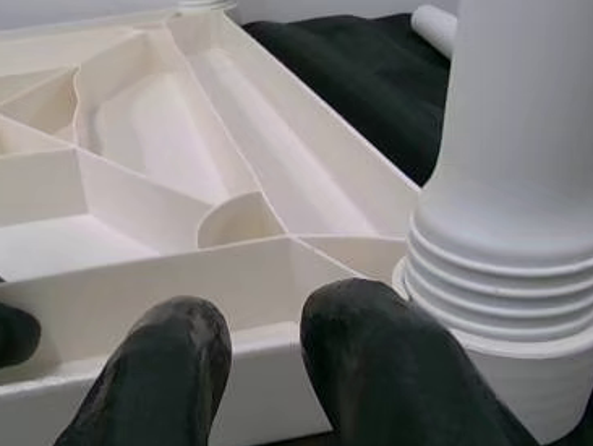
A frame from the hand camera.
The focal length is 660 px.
Find which of the surface at (459, 115) and the surface at (161, 143) lies farther from the camera.
a) the surface at (459, 115)
b) the surface at (161, 143)
b
Could you check which is nearer to the camera, the surface at (183, 216) or the surface at (258, 148)?
a) the surface at (183, 216)
b) the surface at (258, 148)
a
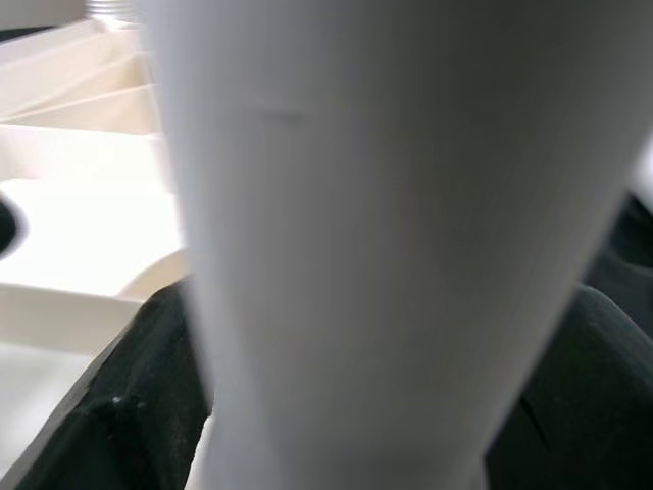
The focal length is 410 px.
Find which of the surface at (307, 94) and the surface at (568, 155) lies farther from the camera.
a) the surface at (307, 94)
b) the surface at (568, 155)
b
